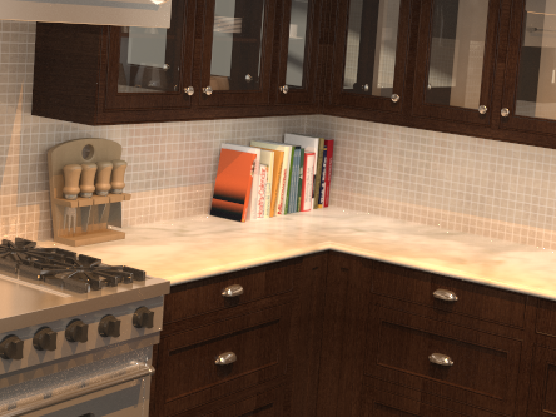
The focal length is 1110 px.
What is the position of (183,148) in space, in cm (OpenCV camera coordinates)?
(-36, -24, 435)

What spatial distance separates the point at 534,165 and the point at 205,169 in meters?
1.30

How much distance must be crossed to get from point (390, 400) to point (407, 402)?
0.08m

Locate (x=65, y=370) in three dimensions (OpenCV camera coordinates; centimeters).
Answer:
(-58, 45, 323)

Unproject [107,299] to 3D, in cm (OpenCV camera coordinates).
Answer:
(-47, 25, 323)

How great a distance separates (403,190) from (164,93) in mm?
1291

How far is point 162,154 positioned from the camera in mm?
4270

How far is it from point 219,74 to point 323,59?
2.02ft

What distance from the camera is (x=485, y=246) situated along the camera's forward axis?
425 cm

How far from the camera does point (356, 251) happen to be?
407cm

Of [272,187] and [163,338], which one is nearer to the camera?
[163,338]

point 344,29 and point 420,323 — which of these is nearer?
point 420,323

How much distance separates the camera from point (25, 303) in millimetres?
3119

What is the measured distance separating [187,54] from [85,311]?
108cm

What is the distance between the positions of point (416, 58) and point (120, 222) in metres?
1.26

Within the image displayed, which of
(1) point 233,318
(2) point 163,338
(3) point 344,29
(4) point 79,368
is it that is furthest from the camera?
(3) point 344,29

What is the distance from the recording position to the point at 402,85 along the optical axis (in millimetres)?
4255

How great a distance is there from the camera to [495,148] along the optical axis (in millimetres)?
4361

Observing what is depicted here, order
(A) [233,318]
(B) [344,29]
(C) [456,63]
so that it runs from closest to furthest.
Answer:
(A) [233,318]
(C) [456,63]
(B) [344,29]

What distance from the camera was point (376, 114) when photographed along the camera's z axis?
434 cm

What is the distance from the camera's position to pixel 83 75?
3.59 m

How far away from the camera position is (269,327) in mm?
3990

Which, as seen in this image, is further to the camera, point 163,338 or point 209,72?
point 209,72
